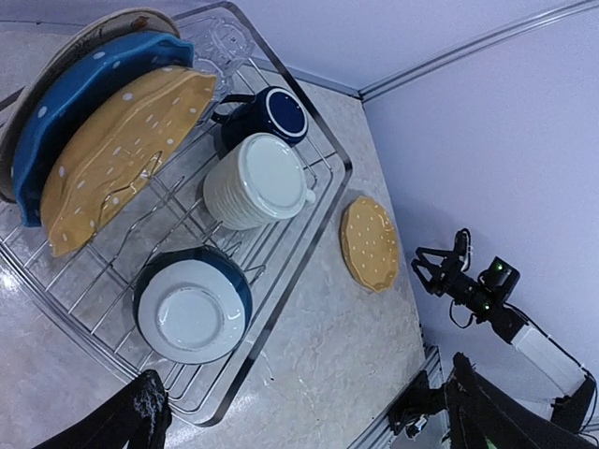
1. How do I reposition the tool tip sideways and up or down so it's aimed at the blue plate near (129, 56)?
Go 10.4 centimeters left and 10.7 centimeters up.
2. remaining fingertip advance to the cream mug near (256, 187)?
25.4 centimeters ahead.
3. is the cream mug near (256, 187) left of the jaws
Yes
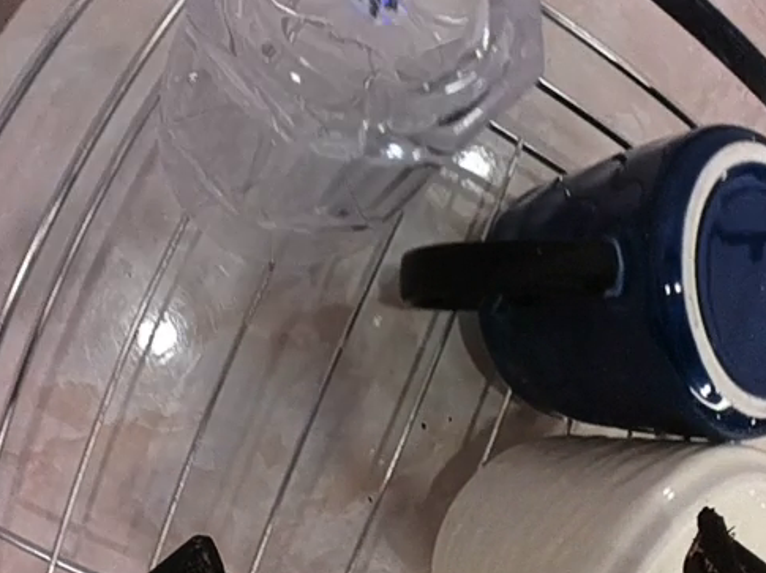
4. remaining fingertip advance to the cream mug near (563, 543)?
1.5 centimeters ahead.
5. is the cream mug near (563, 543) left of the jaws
No
